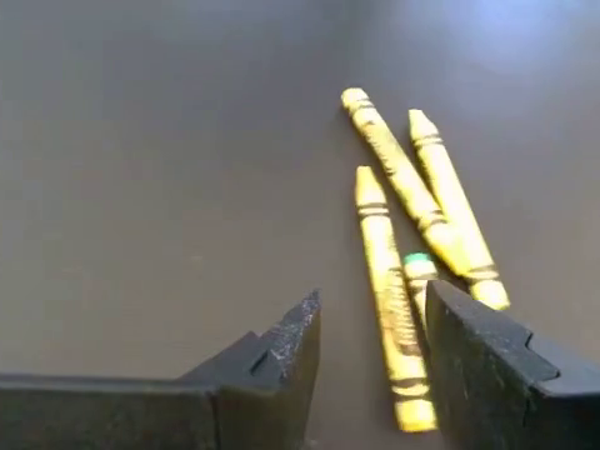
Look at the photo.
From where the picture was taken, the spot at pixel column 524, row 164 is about 169mm away.
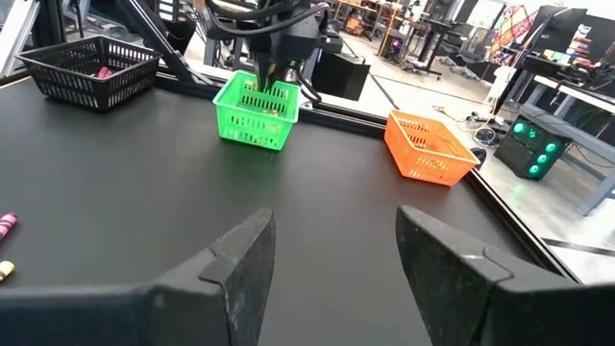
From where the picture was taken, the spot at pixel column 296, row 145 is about 486mm away.
